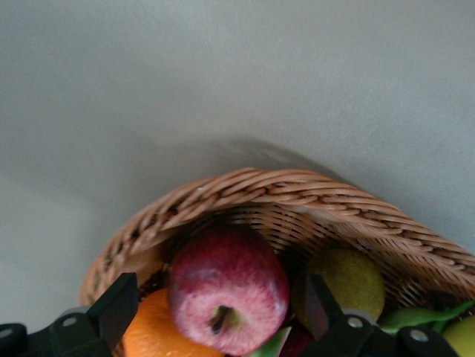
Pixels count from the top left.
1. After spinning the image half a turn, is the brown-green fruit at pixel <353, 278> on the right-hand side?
no
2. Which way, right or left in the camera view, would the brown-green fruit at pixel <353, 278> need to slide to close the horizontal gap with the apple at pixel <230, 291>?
left
